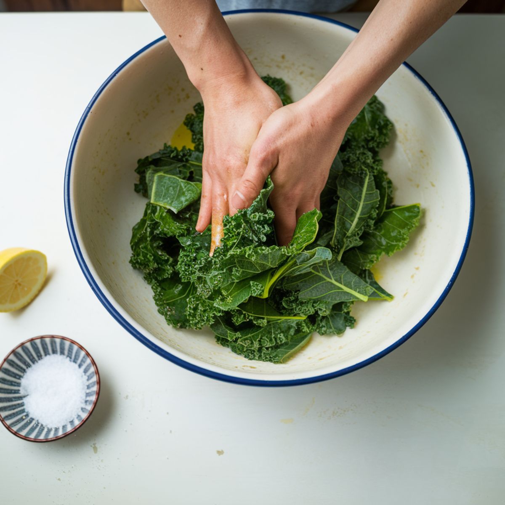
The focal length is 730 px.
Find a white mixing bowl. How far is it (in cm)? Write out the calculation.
Location: (155, 120)
Opposite edges: (67, 166), (470, 226)
Span in pixels = sqrt((470 - 67)**2 + (226 - 166)**2) = 407 px
True span ~ 38.0 cm
Depth = focal length * true span / span in pixels = 730 * 38.0 / 407 = 68.2 cm
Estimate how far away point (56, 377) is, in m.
0.69
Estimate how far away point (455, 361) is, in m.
0.72
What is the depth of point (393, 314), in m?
0.68
